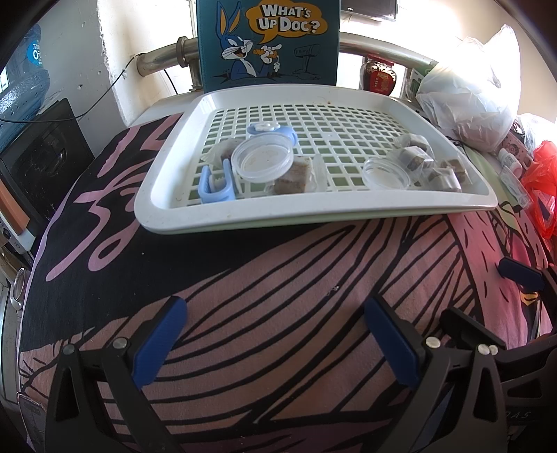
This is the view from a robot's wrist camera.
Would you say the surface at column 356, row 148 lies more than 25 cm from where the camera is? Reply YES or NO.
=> NO.
